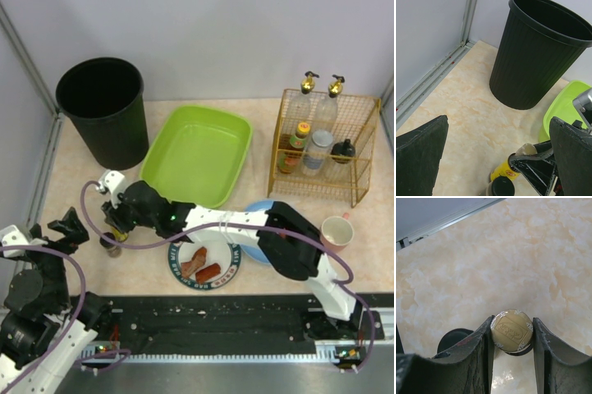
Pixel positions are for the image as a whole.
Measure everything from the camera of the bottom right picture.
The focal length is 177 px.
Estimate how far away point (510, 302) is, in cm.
27.8
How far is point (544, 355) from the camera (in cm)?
8.2
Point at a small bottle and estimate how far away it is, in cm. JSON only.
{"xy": [512, 329], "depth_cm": 11.2}
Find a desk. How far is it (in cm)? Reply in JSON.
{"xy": [510, 259], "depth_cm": 30.2}
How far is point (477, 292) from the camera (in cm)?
28.9
